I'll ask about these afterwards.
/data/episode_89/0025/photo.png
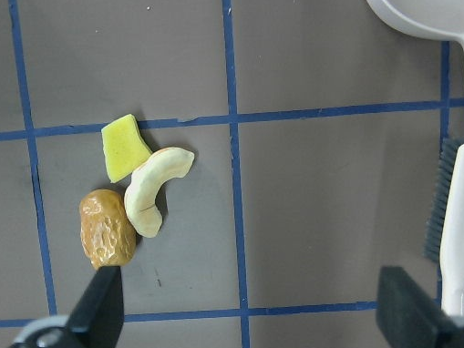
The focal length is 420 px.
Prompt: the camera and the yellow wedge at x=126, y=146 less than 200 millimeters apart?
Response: nope

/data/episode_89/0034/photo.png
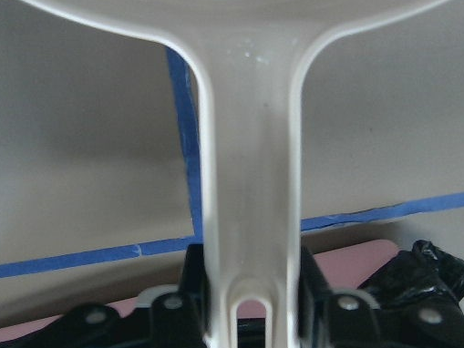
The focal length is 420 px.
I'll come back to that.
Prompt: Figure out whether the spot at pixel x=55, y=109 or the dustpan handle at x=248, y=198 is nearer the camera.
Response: the dustpan handle at x=248, y=198

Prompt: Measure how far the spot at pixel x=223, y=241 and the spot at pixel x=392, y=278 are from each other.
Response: 123 millimeters

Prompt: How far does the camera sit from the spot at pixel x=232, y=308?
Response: 137 millimeters

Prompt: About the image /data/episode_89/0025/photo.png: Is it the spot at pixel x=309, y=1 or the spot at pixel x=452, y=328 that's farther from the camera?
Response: the spot at pixel x=309, y=1

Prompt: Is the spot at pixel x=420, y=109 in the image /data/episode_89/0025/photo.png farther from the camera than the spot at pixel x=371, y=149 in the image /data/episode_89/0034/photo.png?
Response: yep

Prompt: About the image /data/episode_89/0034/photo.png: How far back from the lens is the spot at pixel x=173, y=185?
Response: 225 millimeters

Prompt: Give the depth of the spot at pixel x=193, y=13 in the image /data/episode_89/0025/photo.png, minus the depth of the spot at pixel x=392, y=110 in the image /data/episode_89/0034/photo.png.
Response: 264 millimeters

